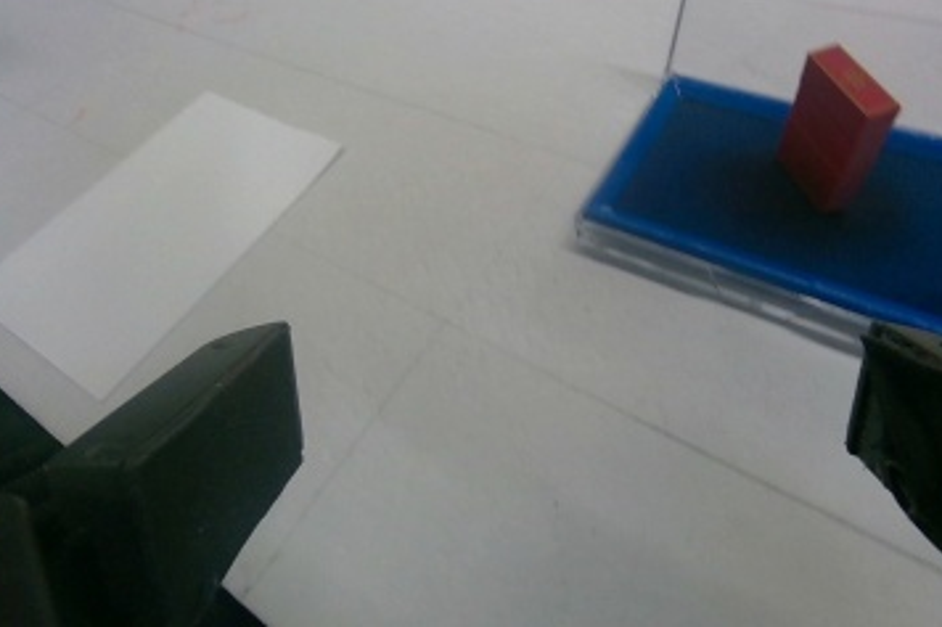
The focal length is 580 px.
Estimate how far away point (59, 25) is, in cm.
36.8
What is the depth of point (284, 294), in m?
0.229
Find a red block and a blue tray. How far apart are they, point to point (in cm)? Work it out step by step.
Red block: at (842, 115), depth: about 17.0 cm
Blue tray: at (908, 260), depth: about 18.3 cm
Offset across the image: about 5.1 cm
Depth offset = 18.3 - 17.0 = 1.3 cm
Distance = sqrt(offset across the image^2 + depth offset^2) = sqrt(5.1^2 + 1.3^2) = 5.3 cm
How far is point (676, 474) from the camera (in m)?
0.173
